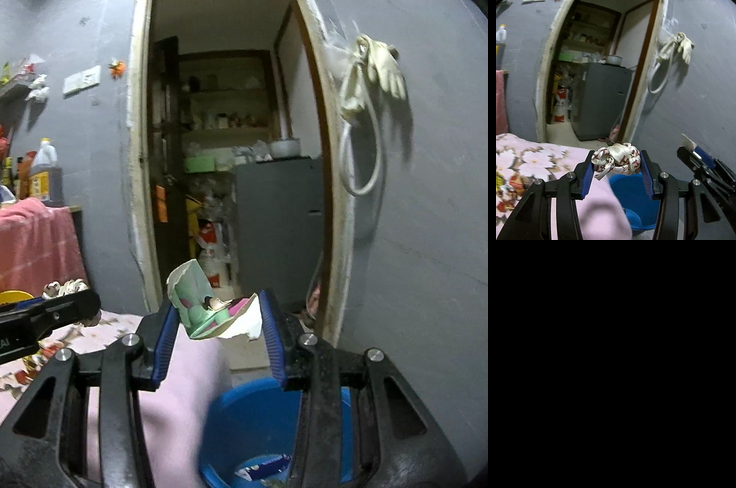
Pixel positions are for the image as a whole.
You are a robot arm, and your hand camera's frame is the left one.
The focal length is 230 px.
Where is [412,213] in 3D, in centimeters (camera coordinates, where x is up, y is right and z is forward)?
(8.5, 50.4, 54.7)

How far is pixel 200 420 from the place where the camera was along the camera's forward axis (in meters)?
0.215

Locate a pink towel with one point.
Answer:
(11,244)

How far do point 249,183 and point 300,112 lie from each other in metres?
0.827

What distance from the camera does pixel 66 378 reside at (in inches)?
1.82

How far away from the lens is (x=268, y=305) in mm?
106

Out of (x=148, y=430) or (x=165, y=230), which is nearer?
(x=148, y=430)

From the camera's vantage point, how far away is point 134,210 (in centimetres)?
70.0

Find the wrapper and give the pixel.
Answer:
[66, 288]

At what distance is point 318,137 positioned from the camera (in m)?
1.213

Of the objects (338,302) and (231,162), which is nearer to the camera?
(338,302)

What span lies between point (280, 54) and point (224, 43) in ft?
1.724

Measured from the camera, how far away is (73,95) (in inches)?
21.70

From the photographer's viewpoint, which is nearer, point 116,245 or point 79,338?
point 79,338

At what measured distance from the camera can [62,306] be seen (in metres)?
0.099

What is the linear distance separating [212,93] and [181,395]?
214.3cm

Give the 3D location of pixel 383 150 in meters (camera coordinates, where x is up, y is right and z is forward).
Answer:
(0.304, 0.481, 0.625)

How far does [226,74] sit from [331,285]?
6.464 ft

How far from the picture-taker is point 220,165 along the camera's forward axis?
188.5 centimetres
